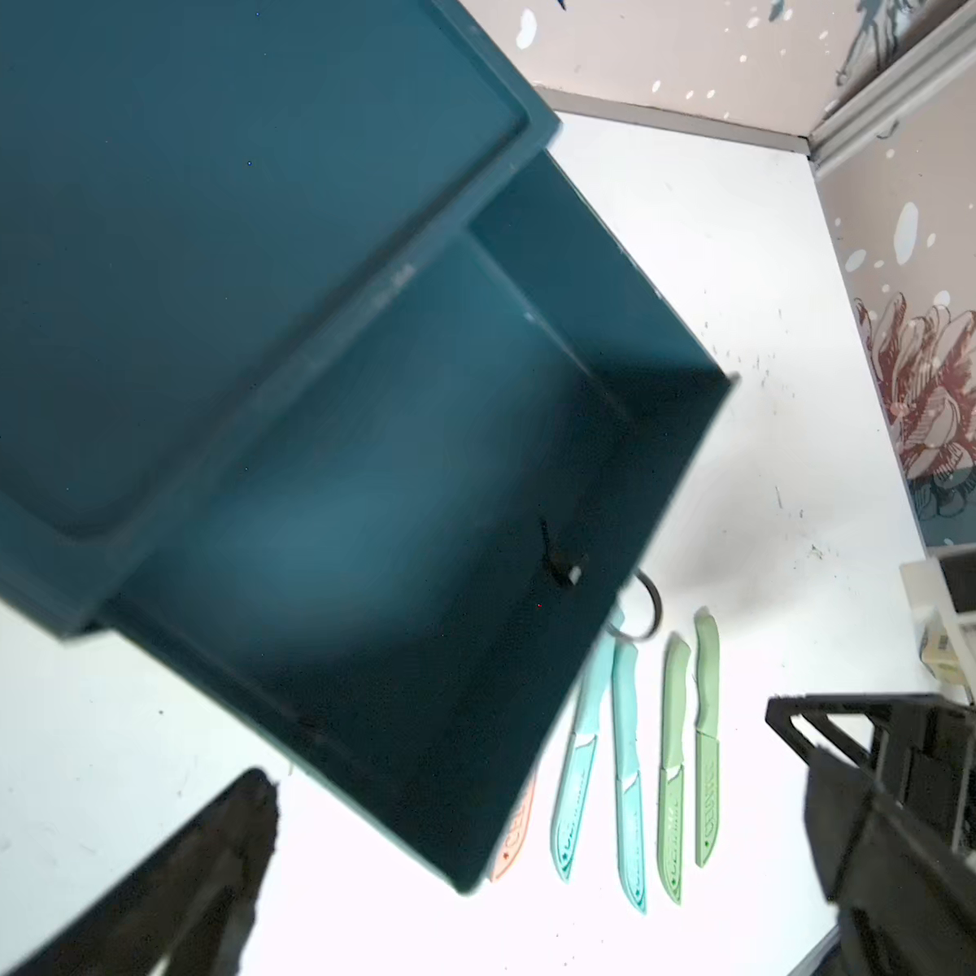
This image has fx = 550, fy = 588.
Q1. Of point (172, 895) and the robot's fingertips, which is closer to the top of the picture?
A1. the robot's fingertips

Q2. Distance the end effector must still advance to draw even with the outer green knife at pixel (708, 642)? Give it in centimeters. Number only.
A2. 29.1

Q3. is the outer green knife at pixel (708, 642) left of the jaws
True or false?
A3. false

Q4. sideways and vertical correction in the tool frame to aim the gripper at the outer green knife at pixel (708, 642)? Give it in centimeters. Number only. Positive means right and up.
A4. [13.8, -23.6]

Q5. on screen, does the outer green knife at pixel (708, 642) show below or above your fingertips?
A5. above

